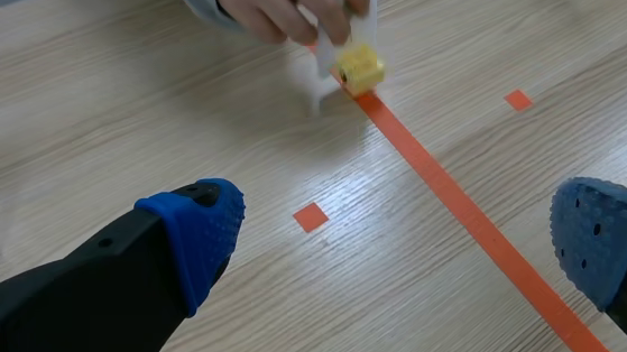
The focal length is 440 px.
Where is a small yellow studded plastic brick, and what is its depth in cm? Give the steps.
Position in the image: (360, 67)
Endpoints: (351, 50), (371, 89)
Size in pixels = √((371 − 351)² + (89 − 50)²) = 44 px
Actual size ≈ 3.8 cm
Depth = focal length × actual size / size in pixels = 440 × 3.8 / 44 = 38.0 cm
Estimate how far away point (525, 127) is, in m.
0.385
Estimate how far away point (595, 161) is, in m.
0.368
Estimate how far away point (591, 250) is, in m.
0.099
